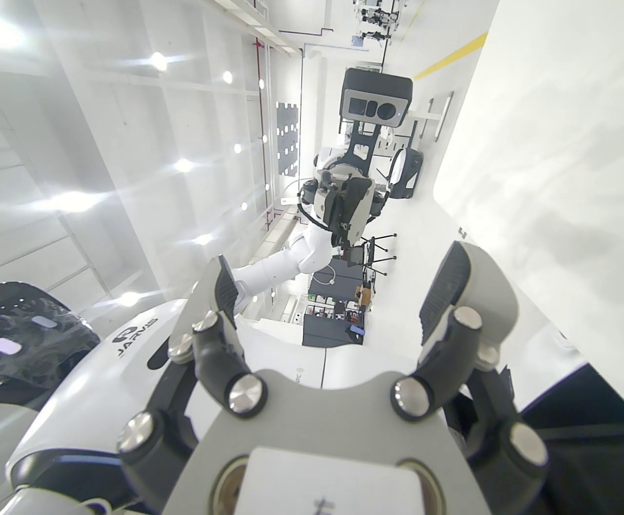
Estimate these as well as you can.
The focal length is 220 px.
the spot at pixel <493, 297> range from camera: 7.4 cm
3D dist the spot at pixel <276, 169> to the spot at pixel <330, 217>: 836.8 cm
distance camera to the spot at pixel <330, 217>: 18.8 cm
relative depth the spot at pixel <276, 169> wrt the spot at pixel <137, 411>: 759.4 cm
